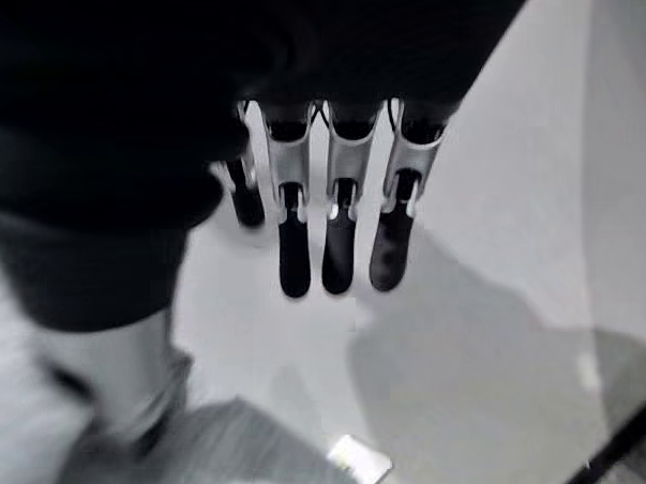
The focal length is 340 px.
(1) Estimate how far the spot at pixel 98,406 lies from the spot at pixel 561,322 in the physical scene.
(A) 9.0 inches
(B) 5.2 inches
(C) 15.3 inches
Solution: (C) 15.3 inches
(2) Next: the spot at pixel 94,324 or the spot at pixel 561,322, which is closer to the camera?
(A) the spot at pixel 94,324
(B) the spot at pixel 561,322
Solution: (A) the spot at pixel 94,324
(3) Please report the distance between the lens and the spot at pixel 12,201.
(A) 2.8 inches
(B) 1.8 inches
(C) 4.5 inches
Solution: (A) 2.8 inches
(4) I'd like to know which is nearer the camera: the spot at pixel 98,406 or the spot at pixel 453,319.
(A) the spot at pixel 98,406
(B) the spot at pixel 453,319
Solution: (A) the spot at pixel 98,406
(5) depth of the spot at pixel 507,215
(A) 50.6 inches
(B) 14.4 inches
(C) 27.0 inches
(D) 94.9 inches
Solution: (B) 14.4 inches
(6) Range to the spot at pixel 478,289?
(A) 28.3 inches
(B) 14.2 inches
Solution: (B) 14.2 inches
